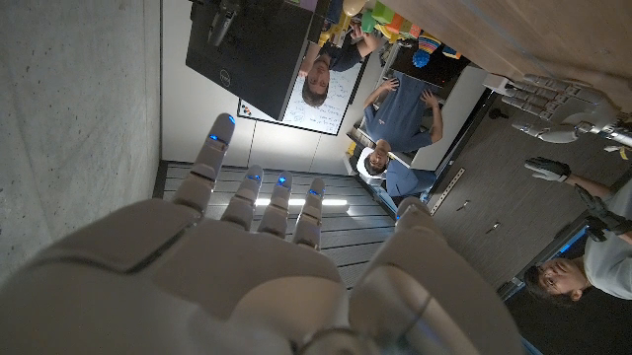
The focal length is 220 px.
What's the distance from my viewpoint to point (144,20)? About 1.19 meters from the camera.
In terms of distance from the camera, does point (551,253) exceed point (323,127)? No.
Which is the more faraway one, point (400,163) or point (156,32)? The farther one is point (400,163).
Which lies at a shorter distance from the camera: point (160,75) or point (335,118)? That's point (160,75).
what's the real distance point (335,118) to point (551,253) Around 2.19 meters, point to point.
